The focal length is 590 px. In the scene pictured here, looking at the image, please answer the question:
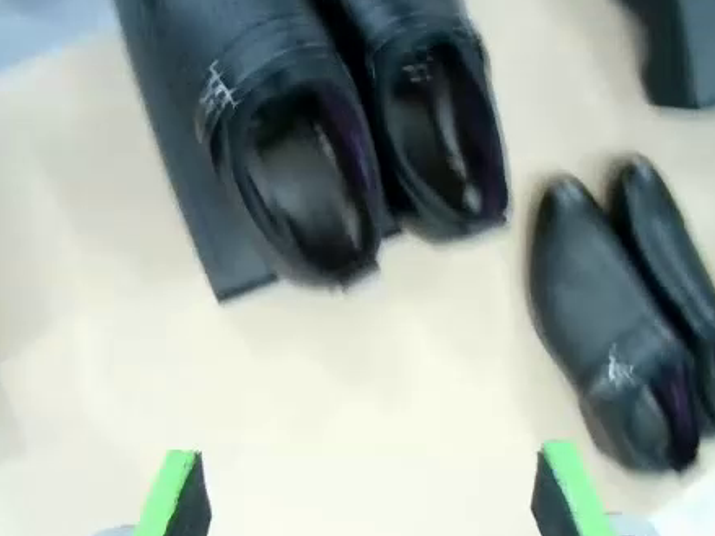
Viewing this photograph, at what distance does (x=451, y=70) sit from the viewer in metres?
0.29

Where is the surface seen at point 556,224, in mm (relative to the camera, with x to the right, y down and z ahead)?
(156, -36, 447)

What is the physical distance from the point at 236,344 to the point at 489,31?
32.9 centimetres

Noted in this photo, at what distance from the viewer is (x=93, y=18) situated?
118.0 centimetres

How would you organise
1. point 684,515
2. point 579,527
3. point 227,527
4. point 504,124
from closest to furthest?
point 579,527 < point 227,527 < point 504,124 < point 684,515

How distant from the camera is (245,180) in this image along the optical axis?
0.27 m

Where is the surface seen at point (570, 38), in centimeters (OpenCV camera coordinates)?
(19.1, -21.0, 48.4)

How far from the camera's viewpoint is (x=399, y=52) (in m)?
0.27

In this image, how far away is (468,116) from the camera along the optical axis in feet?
0.98

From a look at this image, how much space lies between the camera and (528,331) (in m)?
0.48

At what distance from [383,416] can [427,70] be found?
274mm

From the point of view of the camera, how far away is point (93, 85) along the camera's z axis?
1.324ft

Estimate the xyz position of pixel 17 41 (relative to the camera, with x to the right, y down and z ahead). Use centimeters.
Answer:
(-79.1, -53.3, 114.8)

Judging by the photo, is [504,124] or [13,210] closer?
[13,210]

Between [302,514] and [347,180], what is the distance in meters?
0.29

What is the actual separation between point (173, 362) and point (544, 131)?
1.163 feet

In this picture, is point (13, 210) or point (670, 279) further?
point (670, 279)

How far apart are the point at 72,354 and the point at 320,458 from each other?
0.21 meters

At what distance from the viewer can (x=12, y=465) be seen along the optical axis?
0.39 metres

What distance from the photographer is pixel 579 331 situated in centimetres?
44.6

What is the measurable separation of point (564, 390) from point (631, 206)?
0.17 m

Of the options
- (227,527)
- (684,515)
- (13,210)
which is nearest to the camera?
(13,210)

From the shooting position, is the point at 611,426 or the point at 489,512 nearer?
the point at 611,426
